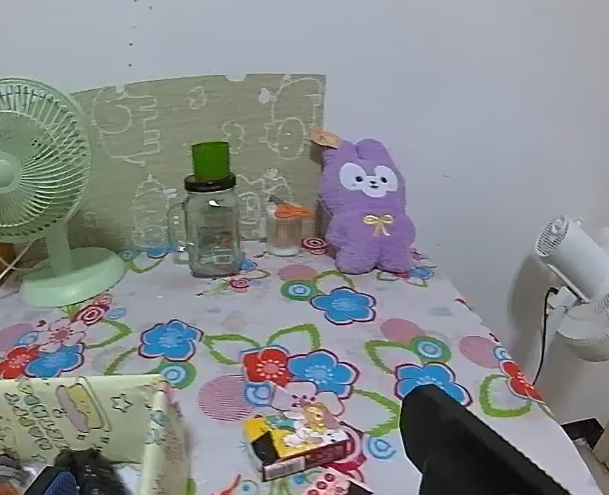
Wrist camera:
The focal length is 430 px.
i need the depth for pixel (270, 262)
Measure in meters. roughly 0.658 meters
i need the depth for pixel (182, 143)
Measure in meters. roughly 0.672 meters
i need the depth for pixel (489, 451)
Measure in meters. roughly 0.064 meters
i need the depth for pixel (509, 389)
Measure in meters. roughly 0.403 meters
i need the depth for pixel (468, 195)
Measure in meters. roughly 0.787 meters
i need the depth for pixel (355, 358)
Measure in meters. roughly 0.443 meters
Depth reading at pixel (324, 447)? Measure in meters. roughly 0.302 meters
